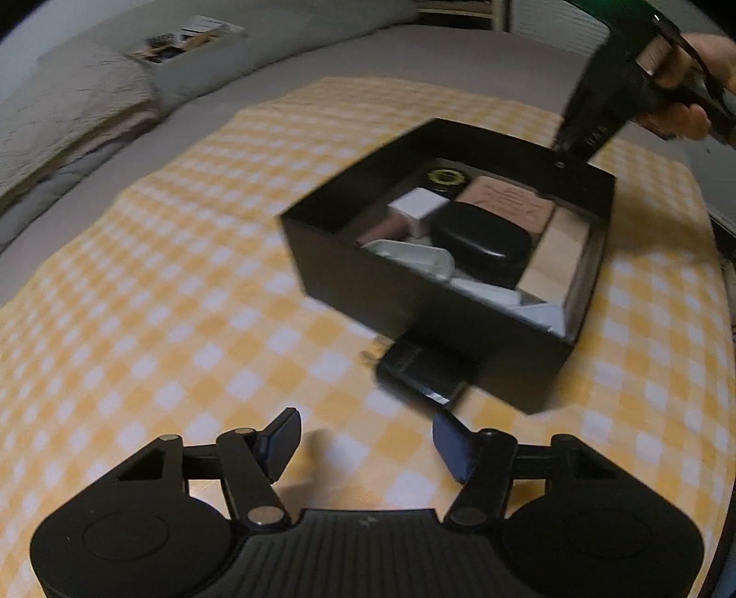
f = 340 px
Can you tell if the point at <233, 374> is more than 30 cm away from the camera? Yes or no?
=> No.
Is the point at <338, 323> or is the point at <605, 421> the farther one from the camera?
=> The point at <338, 323>.
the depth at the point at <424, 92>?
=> ~51.2 cm.
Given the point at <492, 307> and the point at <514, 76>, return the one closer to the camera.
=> The point at <492, 307>.
